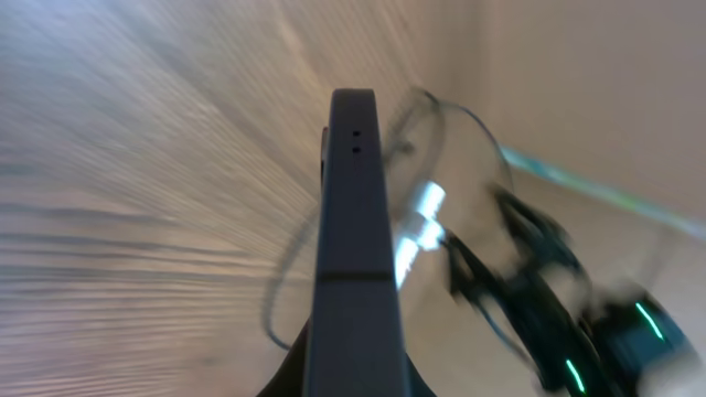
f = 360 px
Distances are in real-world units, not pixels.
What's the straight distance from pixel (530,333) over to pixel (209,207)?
329 millimeters.

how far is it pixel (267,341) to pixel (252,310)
75 millimeters.

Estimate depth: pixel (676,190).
792 millimeters.

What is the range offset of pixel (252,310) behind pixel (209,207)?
103 millimeters.

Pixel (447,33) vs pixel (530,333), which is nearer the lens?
Pixel (530,333).

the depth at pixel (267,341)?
428 millimeters.

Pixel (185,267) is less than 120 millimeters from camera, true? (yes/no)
No.

